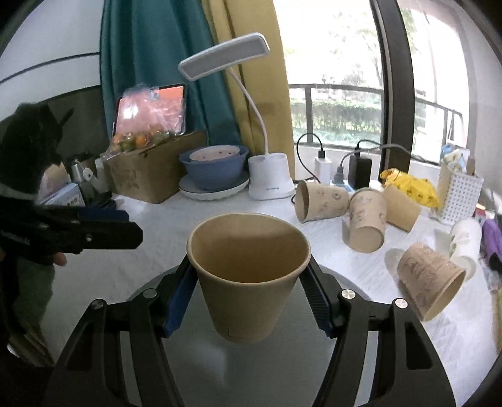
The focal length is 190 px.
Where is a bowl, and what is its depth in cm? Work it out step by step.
Pixel: (216, 174)
Edges: (187, 171), (243, 167)
Span in the image = sqrt((243 - 187)^2 + (171 - 167)^2) = 56 px
Real span ≈ 12.3 cm
Distance = focal length * real span / span in the image = 190 * 12.3 / 56 = 41.7 cm
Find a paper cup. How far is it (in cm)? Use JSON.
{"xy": [248, 260], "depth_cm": 14.1}
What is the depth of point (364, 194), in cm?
25.2
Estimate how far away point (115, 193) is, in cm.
48.2
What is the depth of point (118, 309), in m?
0.062
